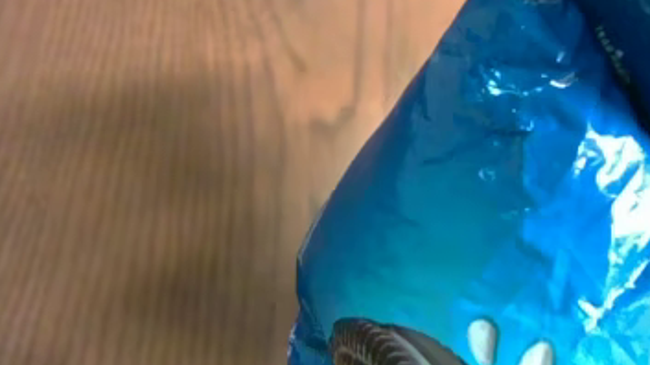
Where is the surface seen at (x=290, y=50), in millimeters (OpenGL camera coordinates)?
(-21, 84, -387)

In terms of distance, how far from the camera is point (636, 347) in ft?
0.30

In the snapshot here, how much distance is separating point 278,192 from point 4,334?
0.438 ft

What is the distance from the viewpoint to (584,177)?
0.306 ft

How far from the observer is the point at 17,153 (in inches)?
9.92

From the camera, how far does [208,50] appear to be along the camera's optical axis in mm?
348

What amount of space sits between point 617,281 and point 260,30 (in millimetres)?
325

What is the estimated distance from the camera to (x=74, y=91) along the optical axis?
28.5 centimetres

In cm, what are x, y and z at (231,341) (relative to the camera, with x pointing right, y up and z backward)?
(-3.6, -6.3, -24.3)

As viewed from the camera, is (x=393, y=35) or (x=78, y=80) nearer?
(x=78, y=80)

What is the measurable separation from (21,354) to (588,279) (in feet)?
0.61

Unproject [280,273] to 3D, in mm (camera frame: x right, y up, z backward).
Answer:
(-19, -41, -275)

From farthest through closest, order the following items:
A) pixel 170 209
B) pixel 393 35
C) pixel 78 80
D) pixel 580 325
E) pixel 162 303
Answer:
pixel 393 35 → pixel 78 80 → pixel 170 209 → pixel 162 303 → pixel 580 325

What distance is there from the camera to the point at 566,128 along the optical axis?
0.311 feet

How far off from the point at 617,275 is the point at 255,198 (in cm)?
21.9

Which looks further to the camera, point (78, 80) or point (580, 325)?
point (78, 80)

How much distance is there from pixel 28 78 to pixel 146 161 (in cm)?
6.2

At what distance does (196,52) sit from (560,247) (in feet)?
0.93

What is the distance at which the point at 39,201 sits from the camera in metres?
0.24

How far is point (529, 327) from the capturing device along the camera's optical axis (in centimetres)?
9.1

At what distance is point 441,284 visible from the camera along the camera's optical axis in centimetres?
9.6

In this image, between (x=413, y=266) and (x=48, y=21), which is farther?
(x=48, y=21)

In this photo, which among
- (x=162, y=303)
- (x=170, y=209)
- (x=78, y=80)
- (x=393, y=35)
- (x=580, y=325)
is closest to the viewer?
(x=580, y=325)
